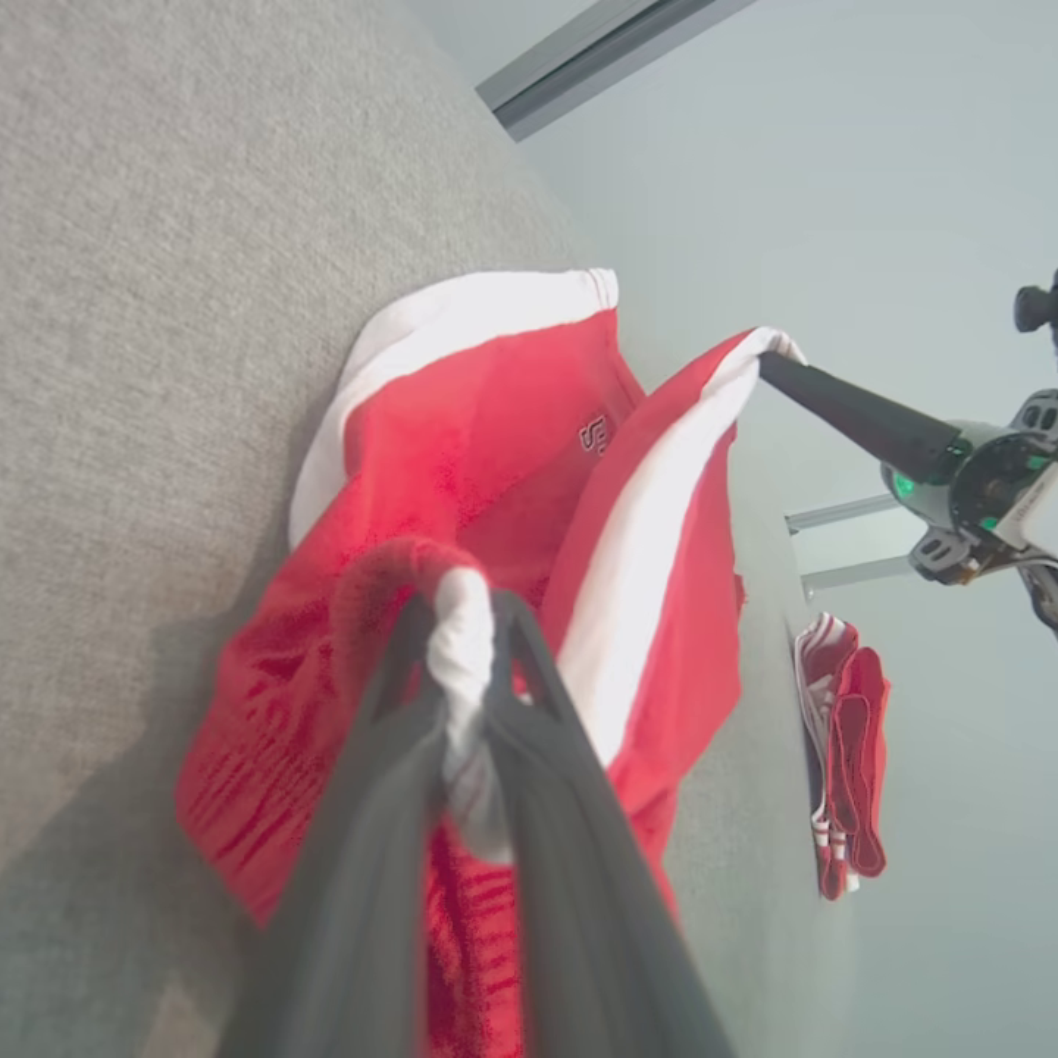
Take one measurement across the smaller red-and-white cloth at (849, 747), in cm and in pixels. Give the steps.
Actual size: about 17.1 cm
Opposite edges: (836, 618), (863, 878)
Apparent size = sqrt((863 - 836)^2 + (878 - 618)^2) = 261 px
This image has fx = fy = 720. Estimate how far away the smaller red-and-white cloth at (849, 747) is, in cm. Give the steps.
Distance from the camera = focal length * actual size / apparent size = 720 * 17.1 / 261 = 47.2 cm
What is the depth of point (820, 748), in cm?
48.1
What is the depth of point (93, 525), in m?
0.12
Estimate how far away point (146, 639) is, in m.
0.12
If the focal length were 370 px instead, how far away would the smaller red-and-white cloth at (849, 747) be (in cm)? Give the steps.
Distance from the camera = focal length * actual size / apparent size = 370 * 17.1 / 261 = 24.2 cm
